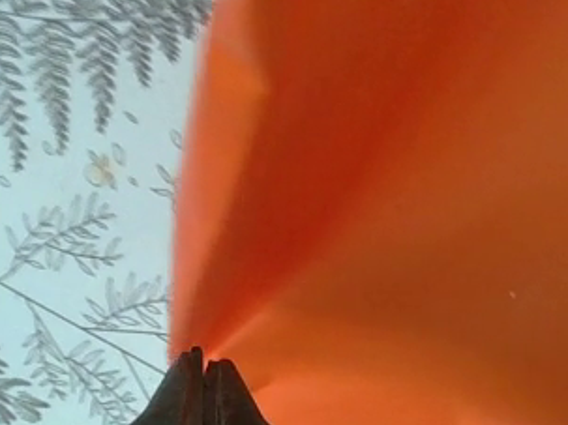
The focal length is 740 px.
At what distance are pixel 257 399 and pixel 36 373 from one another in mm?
91

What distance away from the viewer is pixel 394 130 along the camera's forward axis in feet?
0.61

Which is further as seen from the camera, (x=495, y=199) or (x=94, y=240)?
(x=94, y=240)

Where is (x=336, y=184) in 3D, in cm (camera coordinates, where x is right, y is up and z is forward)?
(1.3, 0.7, 19.0)

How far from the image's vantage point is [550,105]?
175mm

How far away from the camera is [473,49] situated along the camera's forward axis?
181 mm

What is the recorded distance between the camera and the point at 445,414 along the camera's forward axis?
0.18 m

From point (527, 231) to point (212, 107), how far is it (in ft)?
0.29

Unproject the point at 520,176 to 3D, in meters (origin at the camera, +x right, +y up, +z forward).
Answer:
(0.054, 0.008, 0.177)

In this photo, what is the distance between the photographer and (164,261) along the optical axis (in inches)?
8.76

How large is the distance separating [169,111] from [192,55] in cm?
1.8

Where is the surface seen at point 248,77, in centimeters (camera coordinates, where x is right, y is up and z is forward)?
(-0.9, 3.4, 19.0)

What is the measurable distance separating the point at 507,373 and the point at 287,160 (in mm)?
74

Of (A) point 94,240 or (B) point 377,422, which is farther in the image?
(A) point 94,240

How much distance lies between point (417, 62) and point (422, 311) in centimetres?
6.0

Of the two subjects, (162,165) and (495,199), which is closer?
(495,199)

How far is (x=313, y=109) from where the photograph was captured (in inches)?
7.35

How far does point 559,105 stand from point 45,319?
16.8 centimetres

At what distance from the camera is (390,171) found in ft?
0.62

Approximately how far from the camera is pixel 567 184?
174 mm

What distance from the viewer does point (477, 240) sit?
0.592 ft
